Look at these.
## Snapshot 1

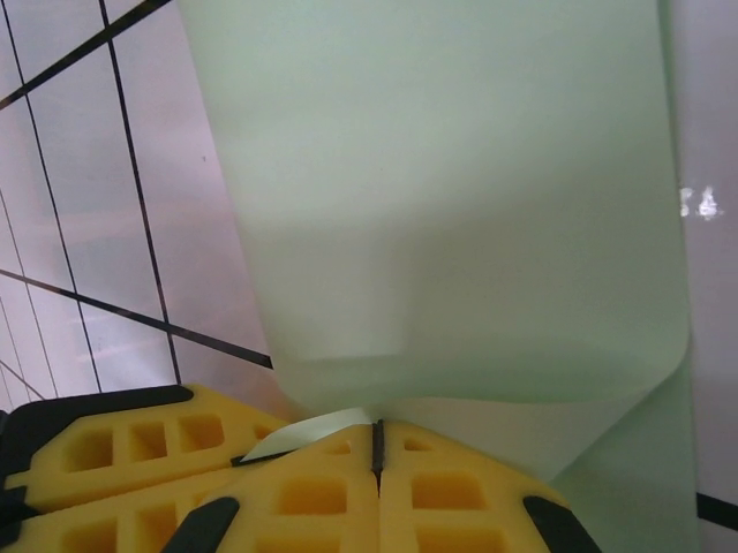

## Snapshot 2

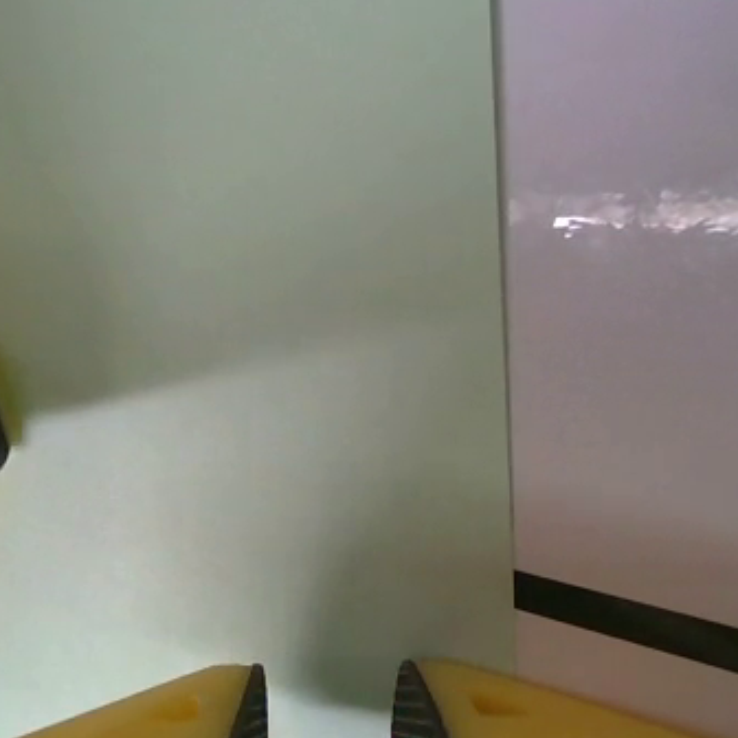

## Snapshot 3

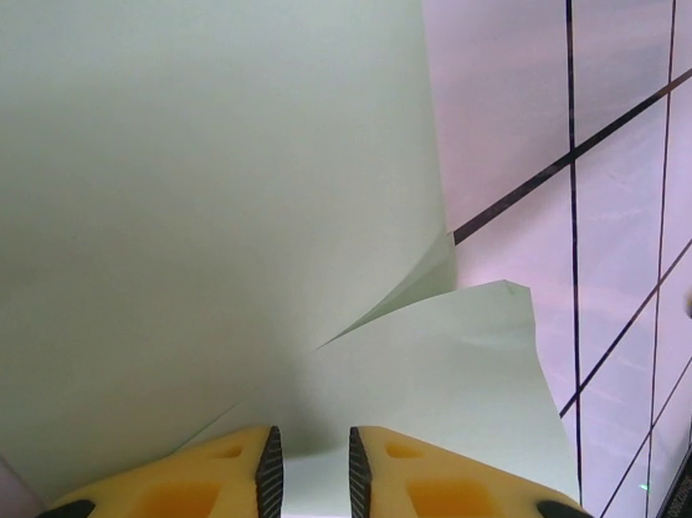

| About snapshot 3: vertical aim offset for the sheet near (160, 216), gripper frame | Up by 1.8 in. |
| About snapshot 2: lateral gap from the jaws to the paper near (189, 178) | Left by 0.7 in. |
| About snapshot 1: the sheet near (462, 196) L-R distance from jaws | Right by 0.5 in. |
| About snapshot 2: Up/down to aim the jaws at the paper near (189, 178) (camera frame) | Up. |
